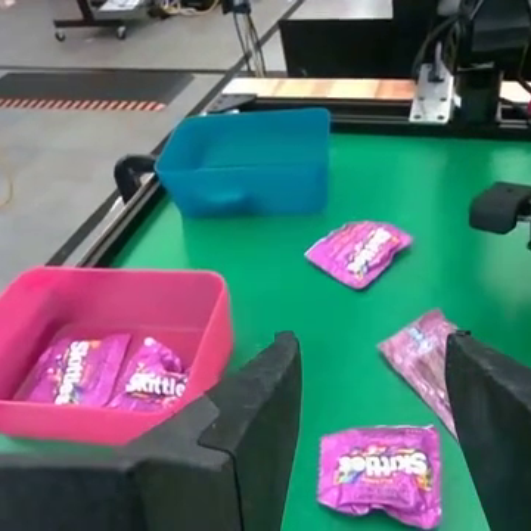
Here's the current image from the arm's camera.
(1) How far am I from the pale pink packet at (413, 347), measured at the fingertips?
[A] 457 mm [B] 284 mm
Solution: [B]
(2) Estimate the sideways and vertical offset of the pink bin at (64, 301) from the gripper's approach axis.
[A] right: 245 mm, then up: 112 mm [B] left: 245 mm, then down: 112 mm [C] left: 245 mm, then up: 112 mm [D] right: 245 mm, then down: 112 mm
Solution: [B]
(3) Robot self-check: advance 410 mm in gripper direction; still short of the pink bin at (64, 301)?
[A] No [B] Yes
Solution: [A]
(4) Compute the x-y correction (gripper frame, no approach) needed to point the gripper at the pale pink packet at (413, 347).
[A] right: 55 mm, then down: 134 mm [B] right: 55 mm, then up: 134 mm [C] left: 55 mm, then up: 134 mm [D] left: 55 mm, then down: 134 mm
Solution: [A]
